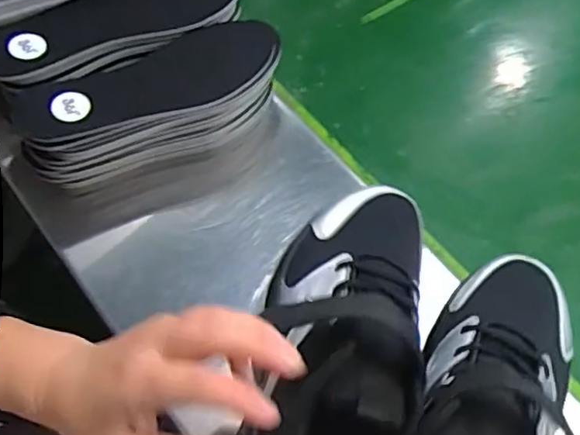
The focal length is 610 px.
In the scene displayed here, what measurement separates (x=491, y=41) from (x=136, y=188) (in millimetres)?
410

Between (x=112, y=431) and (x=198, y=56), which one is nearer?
(x=112, y=431)

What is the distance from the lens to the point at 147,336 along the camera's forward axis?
1.004 feet

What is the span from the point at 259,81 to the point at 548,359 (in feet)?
0.976

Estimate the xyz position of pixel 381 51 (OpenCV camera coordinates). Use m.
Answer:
(0.096, -0.173, 0.639)

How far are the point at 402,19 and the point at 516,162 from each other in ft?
0.688

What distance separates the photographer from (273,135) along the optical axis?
55.2 centimetres

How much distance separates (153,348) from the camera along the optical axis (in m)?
0.298

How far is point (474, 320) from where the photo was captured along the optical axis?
15.62 inches

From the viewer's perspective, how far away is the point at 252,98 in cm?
50.8

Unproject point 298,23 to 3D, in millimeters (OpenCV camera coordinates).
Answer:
(9, -205, 647)

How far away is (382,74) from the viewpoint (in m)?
0.623

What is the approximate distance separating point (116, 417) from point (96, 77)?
0.278 metres

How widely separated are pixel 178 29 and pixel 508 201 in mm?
326

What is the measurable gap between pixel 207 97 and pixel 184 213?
0.102m

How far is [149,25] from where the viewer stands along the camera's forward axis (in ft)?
1.632

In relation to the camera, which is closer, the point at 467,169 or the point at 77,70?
the point at 77,70

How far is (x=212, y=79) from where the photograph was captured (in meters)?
0.479

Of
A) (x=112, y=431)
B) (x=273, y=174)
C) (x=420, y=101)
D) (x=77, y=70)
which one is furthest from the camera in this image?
(x=420, y=101)

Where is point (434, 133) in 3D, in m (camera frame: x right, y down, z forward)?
(0.140, -0.081, 0.591)

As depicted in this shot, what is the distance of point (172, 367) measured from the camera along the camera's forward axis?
289 mm

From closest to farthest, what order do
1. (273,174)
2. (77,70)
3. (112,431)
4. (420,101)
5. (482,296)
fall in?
(112,431)
(482,296)
(77,70)
(273,174)
(420,101)
